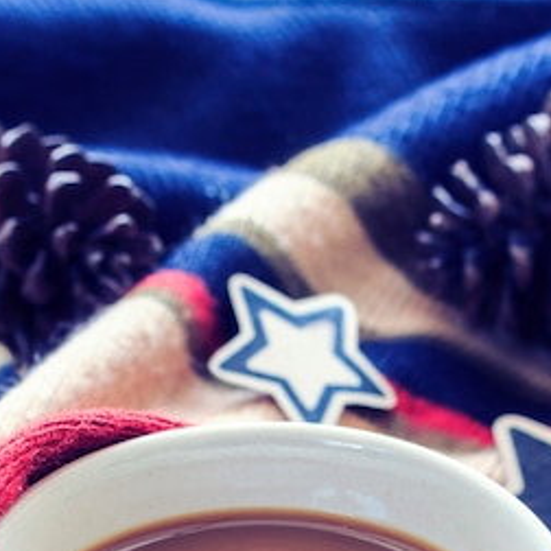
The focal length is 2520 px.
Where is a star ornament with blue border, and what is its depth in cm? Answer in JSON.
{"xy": [298, 353], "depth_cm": 46.6}
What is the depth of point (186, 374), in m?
0.47
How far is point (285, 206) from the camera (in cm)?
48.8
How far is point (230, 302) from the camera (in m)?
0.47
